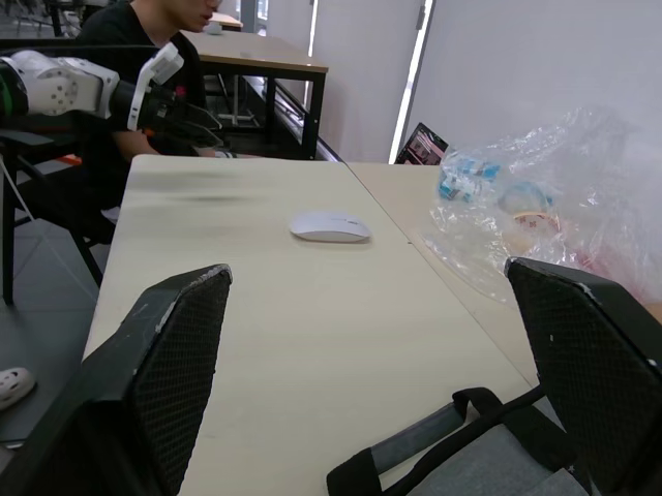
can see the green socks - No.
pixel of the person - (125, 31)
